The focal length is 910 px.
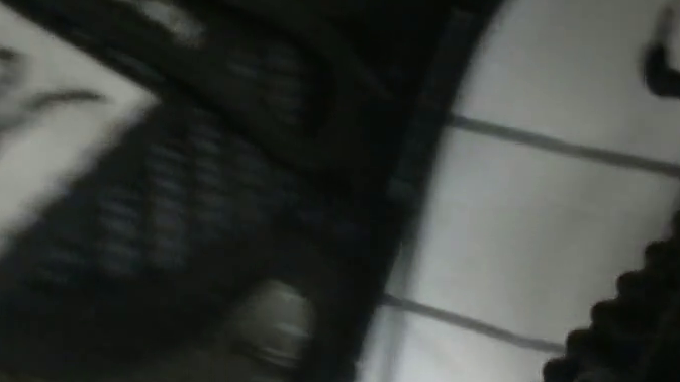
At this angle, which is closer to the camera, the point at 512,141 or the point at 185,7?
the point at 185,7

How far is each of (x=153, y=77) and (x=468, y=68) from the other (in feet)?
0.328

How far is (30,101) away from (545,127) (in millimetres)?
119

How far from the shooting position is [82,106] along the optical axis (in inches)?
3.44

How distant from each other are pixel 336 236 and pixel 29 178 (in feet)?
0.119

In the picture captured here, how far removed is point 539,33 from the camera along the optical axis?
0.586 ft

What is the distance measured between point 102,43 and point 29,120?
0.041ft

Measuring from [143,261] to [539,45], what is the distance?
116 millimetres

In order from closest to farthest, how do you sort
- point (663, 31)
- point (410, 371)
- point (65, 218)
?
point (65, 218)
point (663, 31)
point (410, 371)

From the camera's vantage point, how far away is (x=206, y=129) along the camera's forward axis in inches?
3.63

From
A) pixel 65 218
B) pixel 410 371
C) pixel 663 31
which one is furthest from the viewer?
pixel 410 371

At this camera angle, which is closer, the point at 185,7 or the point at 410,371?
the point at 185,7

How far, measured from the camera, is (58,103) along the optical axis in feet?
0.284

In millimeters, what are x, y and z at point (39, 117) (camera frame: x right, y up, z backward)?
(-28, 7, -85)

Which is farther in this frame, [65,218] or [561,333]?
[561,333]

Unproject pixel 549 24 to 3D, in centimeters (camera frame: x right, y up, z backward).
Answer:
(3.9, 3.1, -17.8)

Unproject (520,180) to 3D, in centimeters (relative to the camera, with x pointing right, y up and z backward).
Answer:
(3.6, 0.2, -18.5)

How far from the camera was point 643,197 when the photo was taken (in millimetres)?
182

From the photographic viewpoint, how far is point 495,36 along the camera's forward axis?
180mm

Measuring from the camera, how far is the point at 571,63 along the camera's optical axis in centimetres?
17.9

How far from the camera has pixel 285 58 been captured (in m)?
0.100

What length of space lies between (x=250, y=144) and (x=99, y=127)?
1.6 centimetres

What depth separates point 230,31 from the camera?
0.098 m
